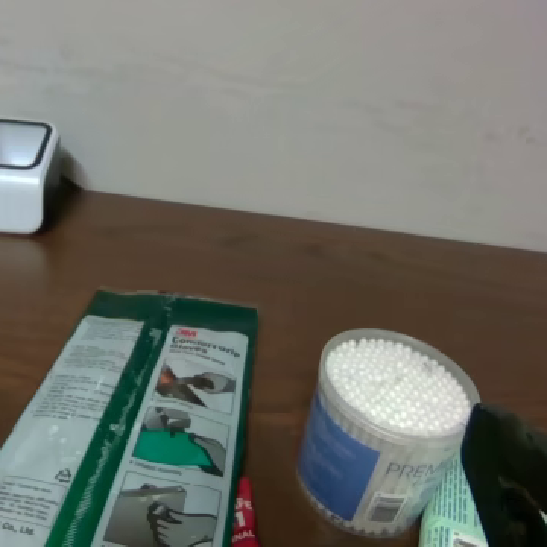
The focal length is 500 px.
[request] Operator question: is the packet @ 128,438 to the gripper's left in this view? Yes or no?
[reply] yes
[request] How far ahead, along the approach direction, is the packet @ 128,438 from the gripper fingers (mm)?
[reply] About 142mm, forward only.
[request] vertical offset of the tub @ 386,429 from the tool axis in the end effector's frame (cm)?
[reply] It's 9.0cm down.
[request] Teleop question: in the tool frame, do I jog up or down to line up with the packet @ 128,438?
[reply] Move the gripper down.
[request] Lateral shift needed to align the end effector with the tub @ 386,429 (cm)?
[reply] It's 8.4cm to the right.
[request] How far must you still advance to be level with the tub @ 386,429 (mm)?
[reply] 106mm ahead.
